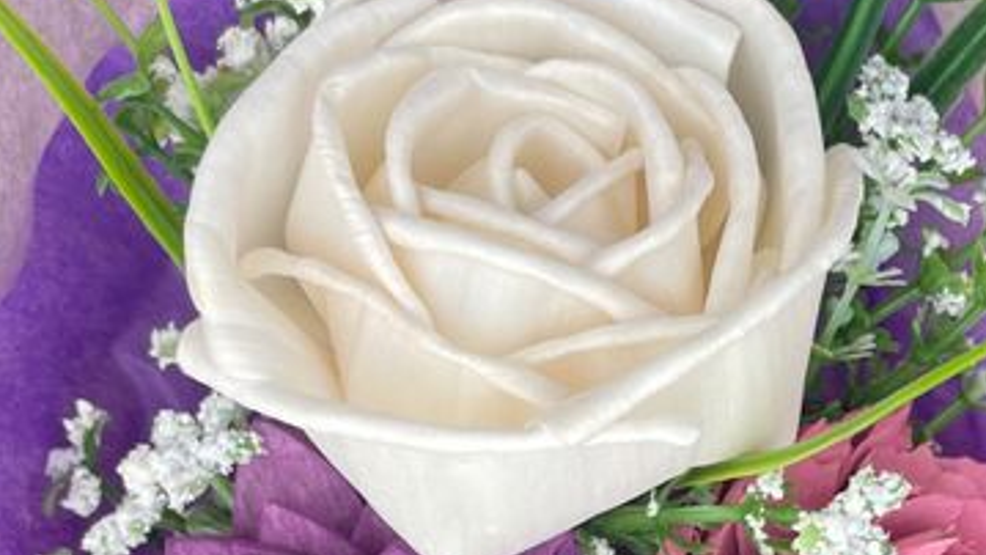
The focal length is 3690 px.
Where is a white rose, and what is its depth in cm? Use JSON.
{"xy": [520, 240], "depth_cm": 62.8}
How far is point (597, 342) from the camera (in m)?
0.623
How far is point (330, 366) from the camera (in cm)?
65.7
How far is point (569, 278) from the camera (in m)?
0.622
